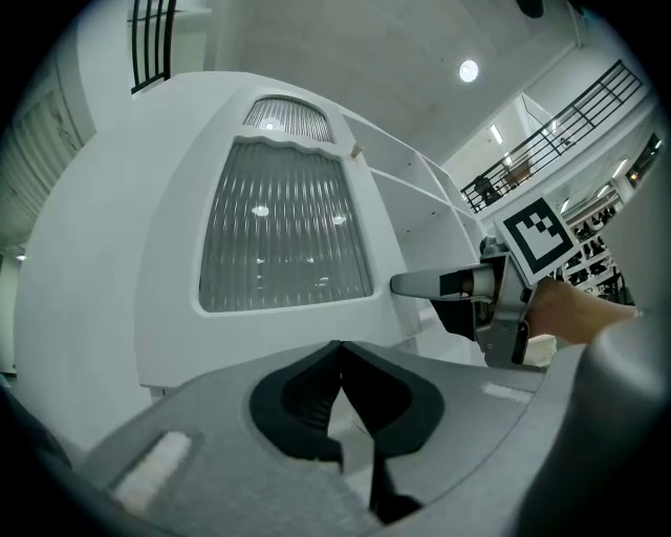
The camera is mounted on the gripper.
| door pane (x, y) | (284,242) |
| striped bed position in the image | Not visible. |
